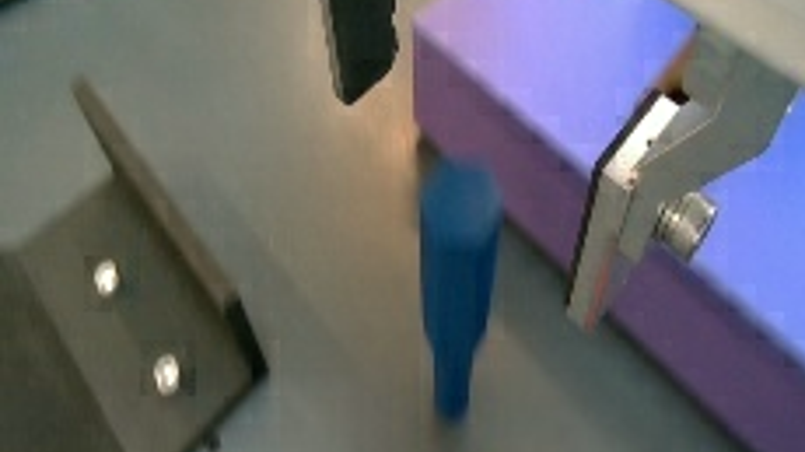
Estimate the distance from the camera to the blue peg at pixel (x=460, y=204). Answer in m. about 0.145 m
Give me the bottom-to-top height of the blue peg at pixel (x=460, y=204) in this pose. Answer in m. about 0.099 m
